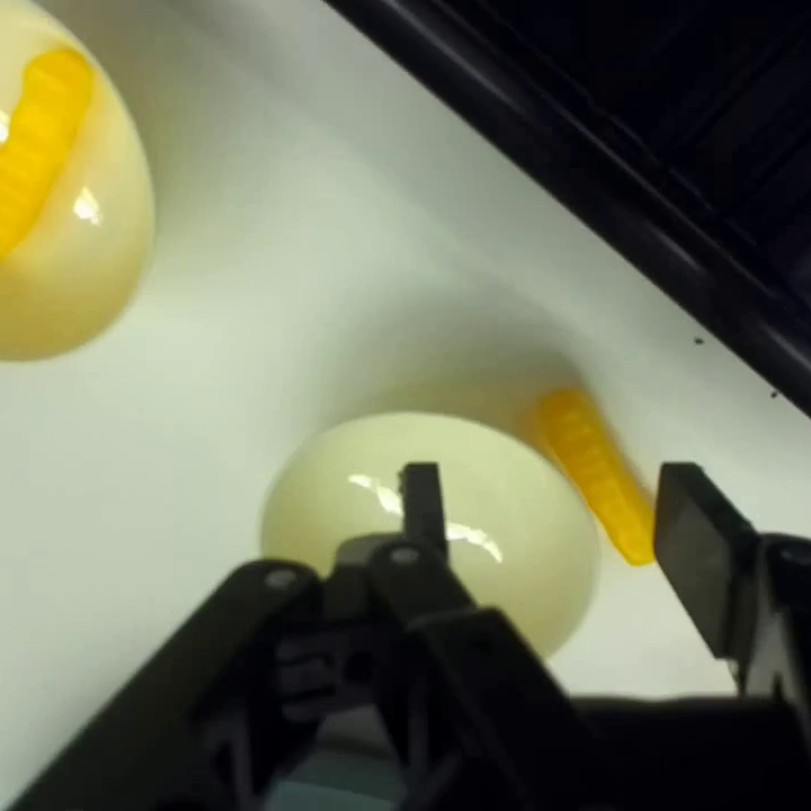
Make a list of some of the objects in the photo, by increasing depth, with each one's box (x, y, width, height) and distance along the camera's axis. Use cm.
- yellow crinkle-cut stick: [535, 389, 119, 176]; 20.8 cm
- cream bowl: [261, 412, 338, 245]; 22.0 cm

